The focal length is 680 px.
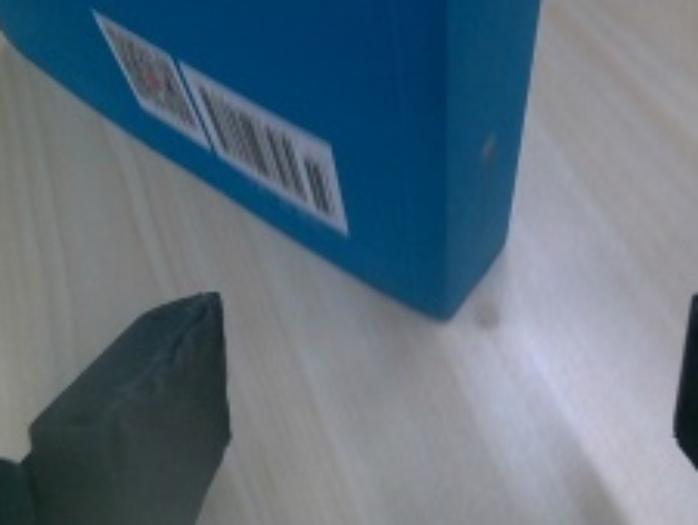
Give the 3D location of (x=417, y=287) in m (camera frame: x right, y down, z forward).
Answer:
(0.015, 0.005, 0.145)

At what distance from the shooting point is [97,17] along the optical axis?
15.5cm

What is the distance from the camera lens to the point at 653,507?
0.125 m

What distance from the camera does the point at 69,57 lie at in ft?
0.613

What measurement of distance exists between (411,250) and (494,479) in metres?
0.049

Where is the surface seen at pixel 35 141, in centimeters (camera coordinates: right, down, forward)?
(-9.0, -3.5, 20.2)

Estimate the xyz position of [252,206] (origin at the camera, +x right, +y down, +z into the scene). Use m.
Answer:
(-0.024, -0.014, 0.173)

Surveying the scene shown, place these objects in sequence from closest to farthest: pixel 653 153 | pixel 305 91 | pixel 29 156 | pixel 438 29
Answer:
1. pixel 438 29
2. pixel 305 91
3. pixel 653 153
4. pixel 29 156

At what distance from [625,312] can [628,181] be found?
3.7cm

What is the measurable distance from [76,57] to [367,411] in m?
0.121

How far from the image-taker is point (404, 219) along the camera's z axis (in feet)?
0.419

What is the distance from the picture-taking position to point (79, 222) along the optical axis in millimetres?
184

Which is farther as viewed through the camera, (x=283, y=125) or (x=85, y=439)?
(x=283, y=125)

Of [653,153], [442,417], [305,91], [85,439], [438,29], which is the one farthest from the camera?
[653,153]

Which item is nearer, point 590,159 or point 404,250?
point 404,250

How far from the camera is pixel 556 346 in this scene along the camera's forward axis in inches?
5.72

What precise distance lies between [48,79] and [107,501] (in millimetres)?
183

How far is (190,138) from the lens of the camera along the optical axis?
167 millimetres

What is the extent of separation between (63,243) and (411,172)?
10.8cm

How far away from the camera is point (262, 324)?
0.160 m

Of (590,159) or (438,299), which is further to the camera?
(590,159)

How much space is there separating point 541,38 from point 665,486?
12.9 centimetres

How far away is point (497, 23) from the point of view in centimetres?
9.8
